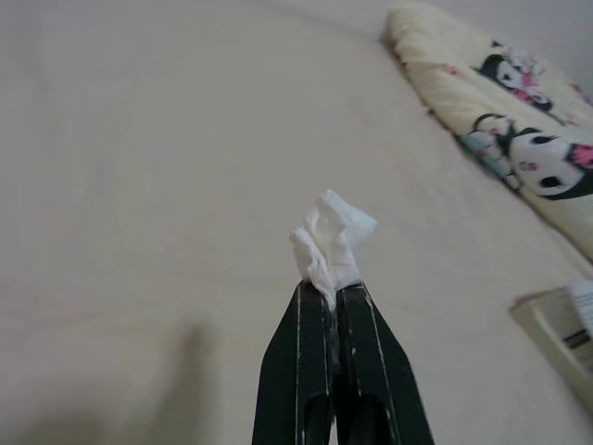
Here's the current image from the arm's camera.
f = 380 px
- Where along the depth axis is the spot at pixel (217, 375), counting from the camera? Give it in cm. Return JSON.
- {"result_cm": 21.9}
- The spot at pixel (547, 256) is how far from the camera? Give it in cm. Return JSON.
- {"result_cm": 45.7}
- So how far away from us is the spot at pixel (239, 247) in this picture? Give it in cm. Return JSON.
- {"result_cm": 29.1}
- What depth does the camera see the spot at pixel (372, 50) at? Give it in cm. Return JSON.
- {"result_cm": 82.1}
